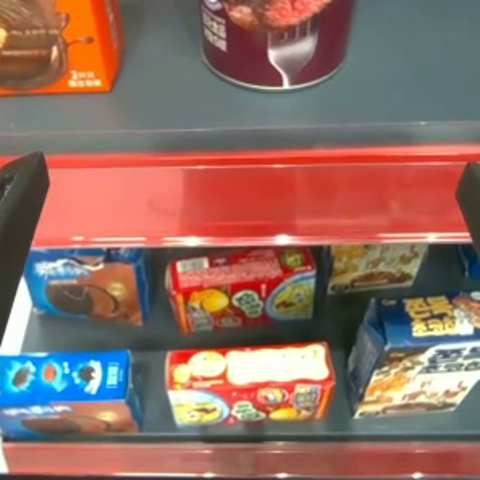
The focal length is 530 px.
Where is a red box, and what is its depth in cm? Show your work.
Pixel: (236, 288)
Endpoints: (171, 295), (314, 280)
Apparent span = √((314 - 171)² + (295 - 280)²) = 144 px
Real span ≈ 14.9 cm
Distance = focal length · real span / apparent span = 530 · 14.9 / 144 = 54.8 cm
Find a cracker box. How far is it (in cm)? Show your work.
Pixel: (233, 385)
Endpoints: (168, 389), (334, 380)
Apparent span = √((334 - 168)² + (389 - 380)²) = 166 px
Real span ≈ 14.9 cm
Distance = focal length · real span / apparent span = 530 · 14.9 / 166 = 47.6 cm
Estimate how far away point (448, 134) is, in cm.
21.1
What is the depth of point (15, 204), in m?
0.105
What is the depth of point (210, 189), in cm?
20.8
